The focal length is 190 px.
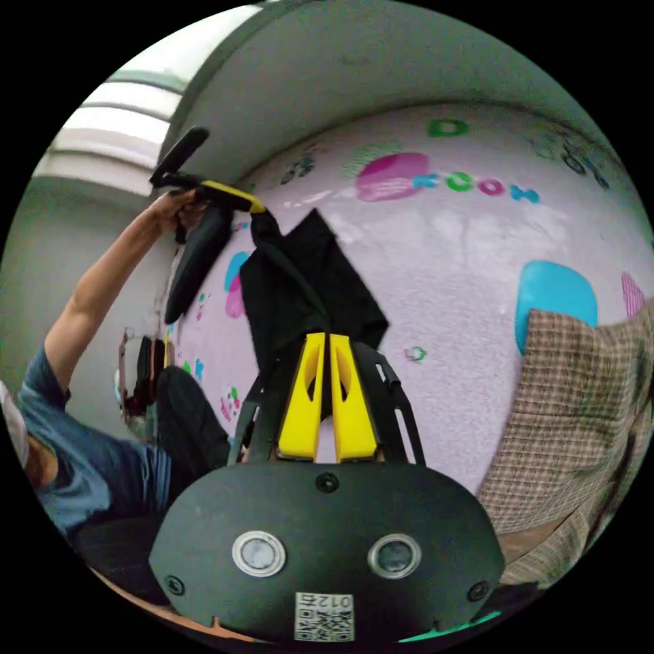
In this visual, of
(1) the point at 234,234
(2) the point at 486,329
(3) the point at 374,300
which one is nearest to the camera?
(2) the point at 486,329

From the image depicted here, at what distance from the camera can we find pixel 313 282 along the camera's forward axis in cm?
29.8

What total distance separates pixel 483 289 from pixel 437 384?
0.119 meters

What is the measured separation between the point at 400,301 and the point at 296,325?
0.165 m

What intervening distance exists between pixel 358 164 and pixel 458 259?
0.286m

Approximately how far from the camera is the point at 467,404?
0.164 metres

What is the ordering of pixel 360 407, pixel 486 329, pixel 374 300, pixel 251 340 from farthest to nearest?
pixel 251 340
pixel 374 300
pixel 486 329
pixel 360 407

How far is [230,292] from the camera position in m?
0.496

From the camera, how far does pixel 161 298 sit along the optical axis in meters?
1.400

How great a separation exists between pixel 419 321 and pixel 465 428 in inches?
5.27

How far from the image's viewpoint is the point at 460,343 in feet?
0.583

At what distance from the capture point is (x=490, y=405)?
0.149 meters

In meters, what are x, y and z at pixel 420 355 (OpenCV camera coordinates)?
(0.108, 0.026, 0.203)

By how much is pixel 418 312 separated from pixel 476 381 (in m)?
0.103

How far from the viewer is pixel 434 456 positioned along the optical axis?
0.174 meters

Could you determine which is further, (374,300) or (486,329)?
(374,300)

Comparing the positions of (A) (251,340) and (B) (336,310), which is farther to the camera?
(A) (251,340)

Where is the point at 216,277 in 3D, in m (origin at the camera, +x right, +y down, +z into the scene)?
(-0.379, -0.191, 0.583)

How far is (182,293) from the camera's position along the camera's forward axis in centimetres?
66.8

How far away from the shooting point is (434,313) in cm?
19.7

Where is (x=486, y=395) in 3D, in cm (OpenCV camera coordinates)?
(17.0, 6.6, 15.3)

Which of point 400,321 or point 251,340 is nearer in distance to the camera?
point 400,321

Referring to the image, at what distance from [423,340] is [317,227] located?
0.272m
